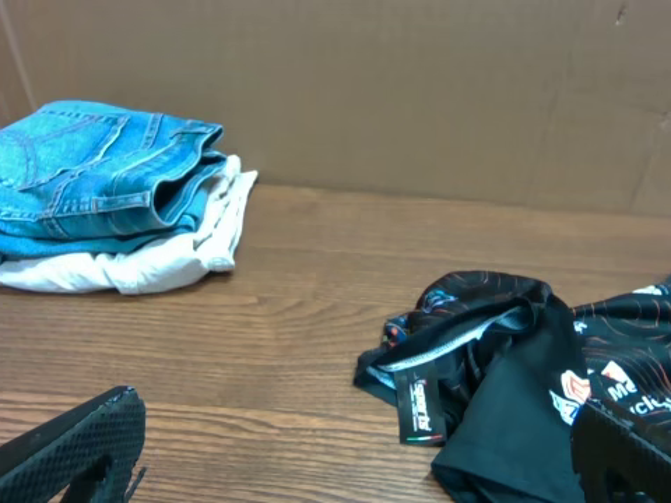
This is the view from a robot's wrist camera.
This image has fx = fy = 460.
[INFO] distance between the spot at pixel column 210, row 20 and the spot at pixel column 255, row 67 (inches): 2.7
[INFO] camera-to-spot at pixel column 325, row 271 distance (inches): 17.6
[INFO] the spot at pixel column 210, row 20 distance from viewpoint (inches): 20.9
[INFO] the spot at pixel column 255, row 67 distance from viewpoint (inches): 21.8
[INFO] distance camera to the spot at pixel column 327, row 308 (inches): 15.7
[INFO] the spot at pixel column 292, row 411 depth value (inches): 11.8
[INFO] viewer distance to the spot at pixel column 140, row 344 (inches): 13.7
